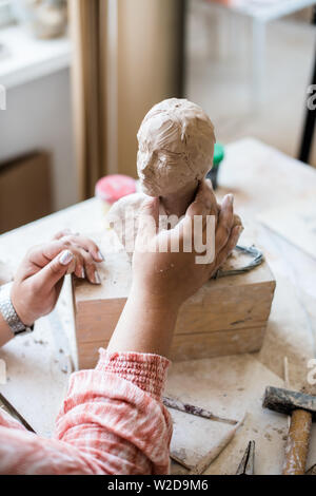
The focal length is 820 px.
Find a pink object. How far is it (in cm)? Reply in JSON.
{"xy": [115, 187], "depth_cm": 122.0}
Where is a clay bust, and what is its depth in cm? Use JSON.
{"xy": [170, 158], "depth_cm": 90.1}
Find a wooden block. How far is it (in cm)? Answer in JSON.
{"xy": [196, 321], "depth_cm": 101.3}
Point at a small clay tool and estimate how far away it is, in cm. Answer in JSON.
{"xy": [195, 411], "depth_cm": 96.8}
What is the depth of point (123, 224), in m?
1.019
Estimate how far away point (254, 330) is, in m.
1.037
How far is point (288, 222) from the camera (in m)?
1.258
